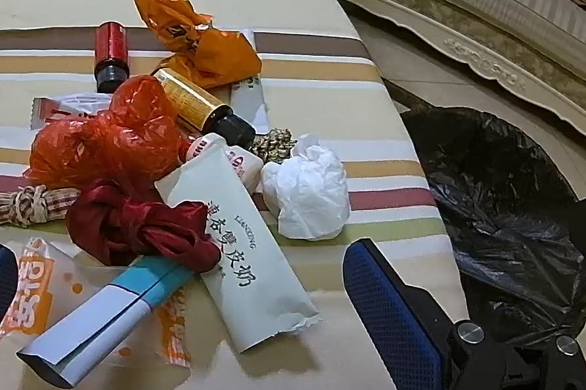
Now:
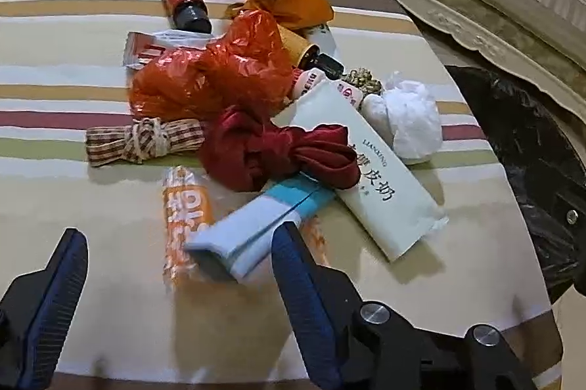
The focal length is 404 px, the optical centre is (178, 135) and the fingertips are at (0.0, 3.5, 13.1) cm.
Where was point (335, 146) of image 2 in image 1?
[179, 230]
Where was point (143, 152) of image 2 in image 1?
[24, 218]
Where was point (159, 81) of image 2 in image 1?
[44, 150]
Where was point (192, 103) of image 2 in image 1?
[72, 173]
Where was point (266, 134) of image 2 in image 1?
[127, 209]
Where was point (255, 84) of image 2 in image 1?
[128, 156]
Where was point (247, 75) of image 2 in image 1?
[121, 146]
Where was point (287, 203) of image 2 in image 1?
[134, 290]
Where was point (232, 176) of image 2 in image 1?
[94, 249]
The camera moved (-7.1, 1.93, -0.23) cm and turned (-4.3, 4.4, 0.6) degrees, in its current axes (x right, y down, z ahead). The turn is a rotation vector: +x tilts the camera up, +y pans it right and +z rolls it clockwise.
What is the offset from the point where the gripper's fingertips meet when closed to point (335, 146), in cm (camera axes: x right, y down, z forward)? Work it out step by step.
Same point in image 1: (179, 230)
Lens distortion: small
With the camera's turn undone = (179, 230) rotated by (4.3, -4.4, -0.6) degrees = (149, 199)
Shift in x = 149 - 335 = -186 px
Pixels from centre = 149 - 178 = -29 px
Depth = (focal length · move right - pixels from centre · move ahead) / shift = (404 · (-7.1) - (-29) · (-0.23)) / (-186) = (-2868.4 - 6.67) / (-186) = -2875.07 / (-186) = 15.5 cm
Right of the camera ≈ 6.4 cm
Down from the camera ≈ 0.4 cm
From the fingertips = (right, down, depth) - fingertips = (6.4, 0.4, 15.5) - (0.0, 3.5, 13.1) = (6.4, -3.1, 2.4) cm
Between the fingers? no
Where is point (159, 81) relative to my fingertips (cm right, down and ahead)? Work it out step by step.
Same point in image 1: (44, 150)
Lens distortion: small
With the camera's turn undone = (44, 150) rotated by (4.3, -4.4, -0.6) degrees = (9, 121)
Shift in x = 9 - 159 = -150 px
Pixels from centre = 9 - 178 = -169 px
Depth = (focal length · move right - pixels from centre · move ahead) / shift = (404 · (-7.1) - (-169) · (-0.23)) / (-150) = (-2868.4 - 38.87) / (-150) = -2907.27 / (-150) = 19.4 cm
Right of the camera = (x - centre x) · depth / focal length = (159 - 178) · 19.4 / 404 = -0.9 cm
Down from the camera = (y - centre y) · depth / focal length = (81 - 135) · 19.4 / 404 = -2.6 cm
From the fingertips = (right, down, depth) - fingertips = (-0.9, -2.6, 19.4) - (0.0, 3.5, 13.1) = (-0.9, -6.1, 6.3) cm
Between the fingers? no
